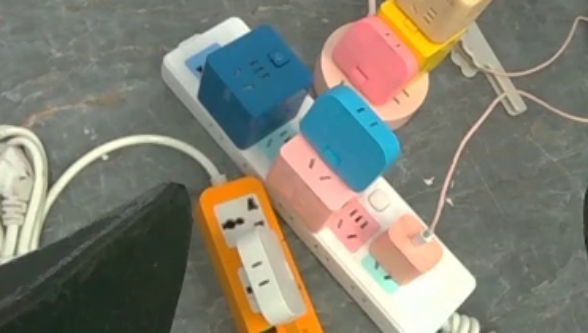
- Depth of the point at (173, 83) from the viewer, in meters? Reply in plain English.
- Its depth is about 0.566 metres.
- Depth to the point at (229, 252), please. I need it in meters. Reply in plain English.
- Roughly 0.506 metres from the viewpoint.
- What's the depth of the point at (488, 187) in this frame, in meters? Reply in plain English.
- Estimated at 0.611 metres.
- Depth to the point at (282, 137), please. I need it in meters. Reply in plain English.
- 0.547 metres from the camera.
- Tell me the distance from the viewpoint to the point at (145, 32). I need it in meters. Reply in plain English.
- Roughly 0.592 metres.
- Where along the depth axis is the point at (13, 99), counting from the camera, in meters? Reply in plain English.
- 0.546 metres or so.
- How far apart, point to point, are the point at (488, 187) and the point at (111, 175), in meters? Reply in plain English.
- About 0.320 metres.
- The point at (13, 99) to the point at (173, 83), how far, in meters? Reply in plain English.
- Straight line: 0.116 metres.
